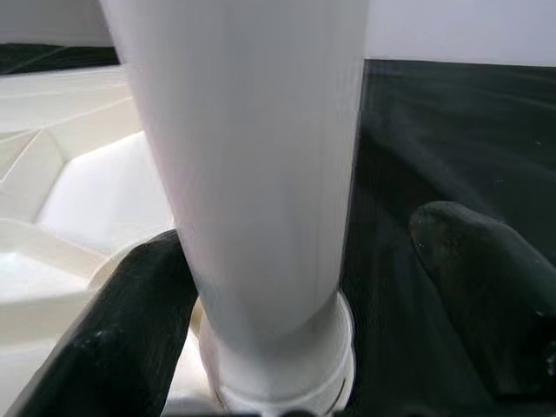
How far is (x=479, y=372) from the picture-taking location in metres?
0.066

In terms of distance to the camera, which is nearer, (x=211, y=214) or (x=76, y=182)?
(x=211, y=214)

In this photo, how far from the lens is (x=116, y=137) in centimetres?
28.9

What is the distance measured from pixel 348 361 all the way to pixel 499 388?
0.044 metres

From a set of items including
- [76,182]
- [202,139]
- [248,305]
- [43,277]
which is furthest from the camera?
[76,182]

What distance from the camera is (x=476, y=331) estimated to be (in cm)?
6.8

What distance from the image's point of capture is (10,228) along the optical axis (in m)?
0.188

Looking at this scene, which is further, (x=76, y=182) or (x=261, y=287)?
(x=76, y=182)

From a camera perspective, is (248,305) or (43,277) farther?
(43,277)

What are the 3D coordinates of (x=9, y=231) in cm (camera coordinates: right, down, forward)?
(-14.3, 1.5, 18.6)

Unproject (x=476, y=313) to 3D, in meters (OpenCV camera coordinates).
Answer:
(0.038, 0.021, 0.069)

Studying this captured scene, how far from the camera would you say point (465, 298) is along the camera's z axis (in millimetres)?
72

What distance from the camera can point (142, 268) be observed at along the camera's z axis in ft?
0.233

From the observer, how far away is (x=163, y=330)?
2.65 inches

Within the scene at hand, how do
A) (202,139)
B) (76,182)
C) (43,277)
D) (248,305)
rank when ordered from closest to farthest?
(202,139) → (248,305) → (43,277) → (76,182)

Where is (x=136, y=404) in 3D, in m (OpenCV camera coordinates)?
(-0.025, 0.035, 0.062)

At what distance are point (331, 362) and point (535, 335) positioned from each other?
4.8cm

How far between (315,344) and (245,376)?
2.0cm

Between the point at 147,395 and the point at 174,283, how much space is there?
0.068 feet

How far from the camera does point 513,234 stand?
74mm

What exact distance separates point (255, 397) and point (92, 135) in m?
0.257

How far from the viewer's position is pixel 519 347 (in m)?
0.061

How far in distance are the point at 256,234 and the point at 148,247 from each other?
30 millimetres
